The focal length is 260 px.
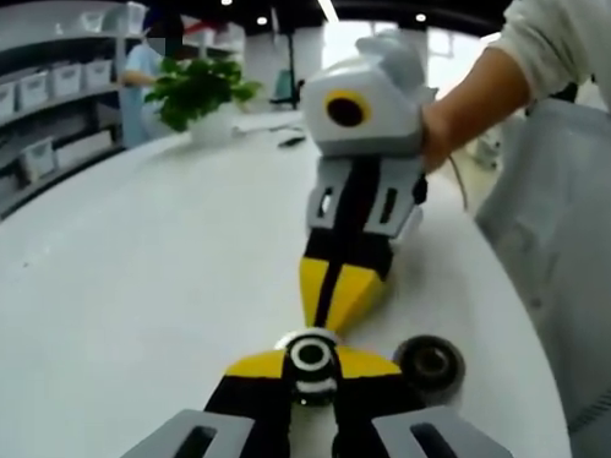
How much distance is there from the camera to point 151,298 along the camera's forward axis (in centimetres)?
18.3

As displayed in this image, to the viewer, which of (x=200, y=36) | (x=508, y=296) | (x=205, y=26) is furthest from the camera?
(x=205, y=26)

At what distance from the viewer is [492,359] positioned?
12.0 centimetres

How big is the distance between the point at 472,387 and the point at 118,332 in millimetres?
242

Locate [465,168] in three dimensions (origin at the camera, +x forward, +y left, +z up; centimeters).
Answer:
(269.0, -195.4, 74.1)

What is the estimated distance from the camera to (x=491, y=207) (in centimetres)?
26.4

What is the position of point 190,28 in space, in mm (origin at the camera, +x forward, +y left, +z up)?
(2798, 1751, 3035)

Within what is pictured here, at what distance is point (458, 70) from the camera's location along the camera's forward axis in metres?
3.817

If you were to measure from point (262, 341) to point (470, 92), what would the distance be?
30.1 centimetres

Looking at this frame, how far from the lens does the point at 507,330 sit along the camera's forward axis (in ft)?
0.447

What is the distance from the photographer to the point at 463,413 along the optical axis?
0.095 meters

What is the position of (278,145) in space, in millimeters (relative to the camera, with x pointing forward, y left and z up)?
(627, 67, 210)

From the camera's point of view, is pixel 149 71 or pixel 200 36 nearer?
pixel 149 71

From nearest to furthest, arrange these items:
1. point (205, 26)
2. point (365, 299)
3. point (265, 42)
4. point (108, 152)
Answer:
1. point (365, 299)
2. point (108, 152)
3. point (205, 26)
4. point (265, 42)

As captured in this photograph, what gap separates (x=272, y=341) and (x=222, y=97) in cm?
71.2

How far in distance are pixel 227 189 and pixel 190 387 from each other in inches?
12.42

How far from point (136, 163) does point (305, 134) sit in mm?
551

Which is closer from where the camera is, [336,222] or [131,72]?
[336,222]

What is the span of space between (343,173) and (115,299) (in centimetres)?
21.9

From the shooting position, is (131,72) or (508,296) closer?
(508,296)

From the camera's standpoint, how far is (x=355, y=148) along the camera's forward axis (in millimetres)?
174

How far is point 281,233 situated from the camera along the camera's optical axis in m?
0.267

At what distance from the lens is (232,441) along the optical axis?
0.046 metres
